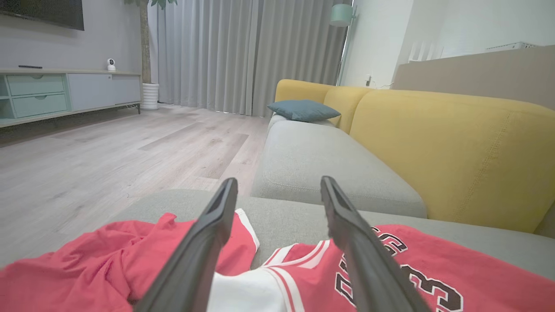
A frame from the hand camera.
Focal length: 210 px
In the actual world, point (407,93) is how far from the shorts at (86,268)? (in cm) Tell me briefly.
128.3 cm
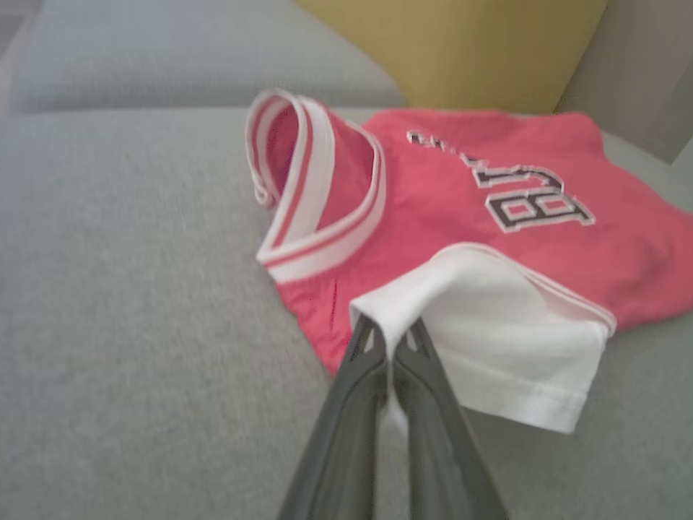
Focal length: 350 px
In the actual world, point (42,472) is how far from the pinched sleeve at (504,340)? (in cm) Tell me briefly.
15.7 cm
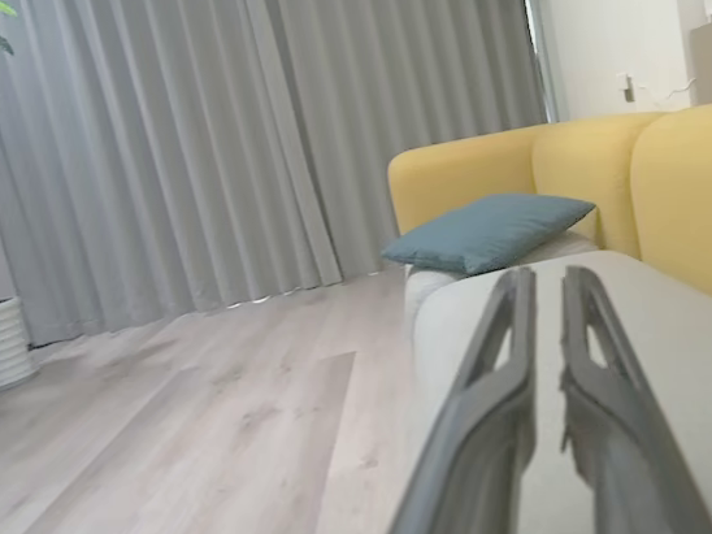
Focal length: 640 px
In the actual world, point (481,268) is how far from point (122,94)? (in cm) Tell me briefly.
277.3 cm
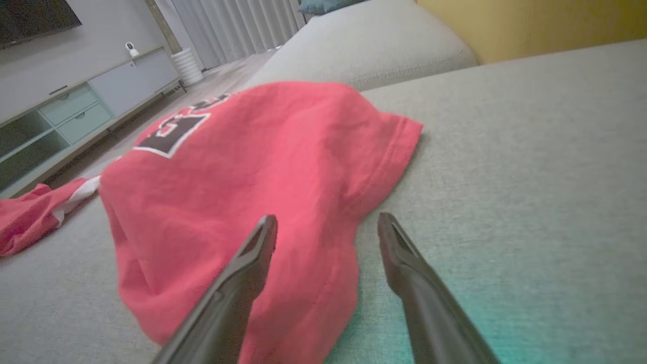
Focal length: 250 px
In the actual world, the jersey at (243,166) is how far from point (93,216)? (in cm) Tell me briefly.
22.9 cm
